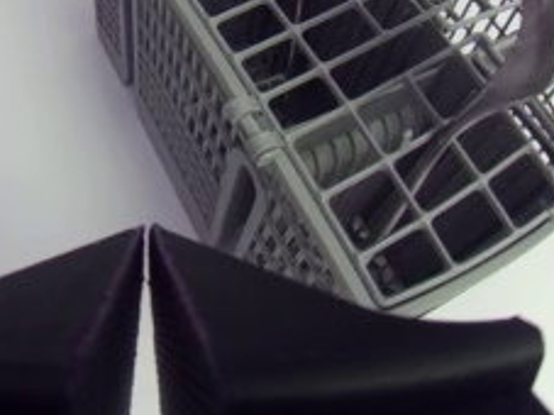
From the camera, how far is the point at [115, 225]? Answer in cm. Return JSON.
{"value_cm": 24.5}

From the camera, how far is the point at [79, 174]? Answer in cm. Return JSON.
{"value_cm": 25.1}

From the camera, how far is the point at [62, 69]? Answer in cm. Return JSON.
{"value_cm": 27.4}

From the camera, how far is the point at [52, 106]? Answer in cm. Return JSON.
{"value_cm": 26.3}

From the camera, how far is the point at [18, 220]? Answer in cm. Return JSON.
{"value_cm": 23.5}

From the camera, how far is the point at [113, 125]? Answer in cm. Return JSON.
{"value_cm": 26.6}

